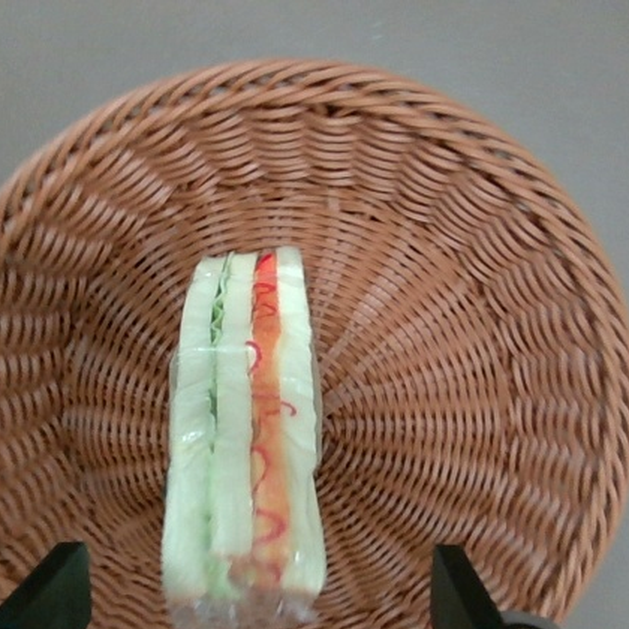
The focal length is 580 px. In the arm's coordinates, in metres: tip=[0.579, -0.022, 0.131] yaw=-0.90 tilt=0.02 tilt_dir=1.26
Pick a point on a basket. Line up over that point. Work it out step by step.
Basket: at (475, 340)
Where the gripper would land: (266, 544)
Error right in the image ≈ 0.091 m
Error up in the image ≈ 0.046 m
Image right, in the arm's axes = (cos(yaw), sin(yaw)) = (cos(-0.90), sin(-0.90)) = (0.622, -0.783)
Image up, in the arm's axes = (-sin(yaw), cos(yaw)) = (0.783, 0.622)
Move = error right × image right + error up × image up = 0.091 × (0.622, -0.783) + 0.046 × (0.783, 0.622) = (0.093, -0.043) m
Target = tip + move = (0.579, -0.022) + (0.093, -0.043) = (0.672, -0.065) m
Length of the move = √(0.093² + (-0.043)²) = 0.102 m
Lined up before moving (within 0.02 m)? 0.102 ≥ 0.02, so no
